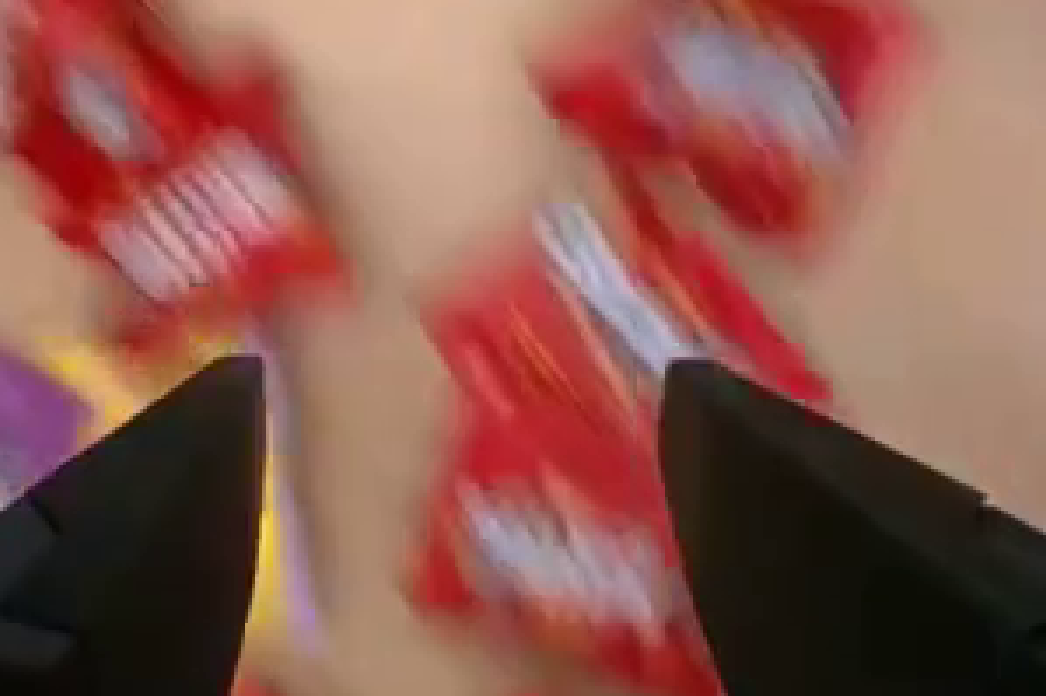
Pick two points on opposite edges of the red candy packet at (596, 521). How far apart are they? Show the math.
True size ~ 5.5 cm
Endpoints: (551, 650), (623, 445)
Size in pixels = sqrt((623 - 551)**2 + (650 - 445)**2) = 217 px
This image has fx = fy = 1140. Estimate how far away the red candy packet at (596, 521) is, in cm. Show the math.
Distance = focal length * true size / size in pixels = 1140 * 5.5 / 217 = 28.9 cm
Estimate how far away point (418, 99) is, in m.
0.298
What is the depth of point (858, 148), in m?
0.276
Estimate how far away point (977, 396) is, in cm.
27.3
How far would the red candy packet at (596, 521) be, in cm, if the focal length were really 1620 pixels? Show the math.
Distance = focal length * true size / size in pixels = 1620 * 5.5 / 217 = 41.1 cm
